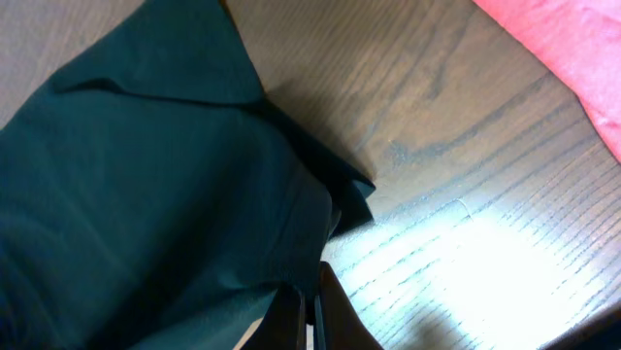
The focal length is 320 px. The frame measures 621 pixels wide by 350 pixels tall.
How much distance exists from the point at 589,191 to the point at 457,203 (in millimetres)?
86

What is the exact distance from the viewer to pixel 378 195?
25.7 centimetres

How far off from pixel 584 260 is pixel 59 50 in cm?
49.4

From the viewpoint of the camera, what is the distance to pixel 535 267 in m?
0.24

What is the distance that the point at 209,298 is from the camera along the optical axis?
0.31 m

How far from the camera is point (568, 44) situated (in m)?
0.19

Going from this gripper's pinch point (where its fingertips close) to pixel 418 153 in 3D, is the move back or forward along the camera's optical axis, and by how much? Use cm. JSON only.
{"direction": "forward", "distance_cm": 14.8}

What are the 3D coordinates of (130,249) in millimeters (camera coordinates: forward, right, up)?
(332, -188, -81)

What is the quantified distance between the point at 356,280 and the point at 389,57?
186mm

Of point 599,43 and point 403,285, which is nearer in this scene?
point 599,43

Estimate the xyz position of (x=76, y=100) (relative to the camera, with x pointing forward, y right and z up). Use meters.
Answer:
(0.308, -0.228, 0.072)

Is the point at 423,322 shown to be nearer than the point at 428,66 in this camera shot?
No

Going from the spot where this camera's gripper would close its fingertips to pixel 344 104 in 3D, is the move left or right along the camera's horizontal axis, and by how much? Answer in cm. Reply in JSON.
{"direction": "right", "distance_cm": 3.0}

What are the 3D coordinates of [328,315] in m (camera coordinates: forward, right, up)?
(0.066, 0.004, -0.030)

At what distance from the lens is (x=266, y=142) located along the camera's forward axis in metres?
0.27

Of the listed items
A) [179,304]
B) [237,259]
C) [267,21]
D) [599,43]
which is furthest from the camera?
[179,304]

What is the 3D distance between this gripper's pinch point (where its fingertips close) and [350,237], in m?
0.18

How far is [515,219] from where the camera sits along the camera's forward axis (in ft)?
0.77

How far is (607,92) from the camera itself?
0.20 meters

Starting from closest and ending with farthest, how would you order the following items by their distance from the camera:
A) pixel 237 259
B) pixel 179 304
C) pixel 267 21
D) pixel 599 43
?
pixel 599 43 → pixel 267 21 → pixel 237 259 → pixel 179 304

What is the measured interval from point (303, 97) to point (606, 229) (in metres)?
0.24

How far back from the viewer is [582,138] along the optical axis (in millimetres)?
214

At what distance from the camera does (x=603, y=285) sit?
22.7cm

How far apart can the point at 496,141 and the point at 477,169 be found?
2.4 centimetres

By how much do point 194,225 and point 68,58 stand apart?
0.685ft

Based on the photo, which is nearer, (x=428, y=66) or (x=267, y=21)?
(x=428, y=66)

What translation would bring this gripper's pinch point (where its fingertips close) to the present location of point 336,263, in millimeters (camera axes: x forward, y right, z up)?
(183, 25, -45)
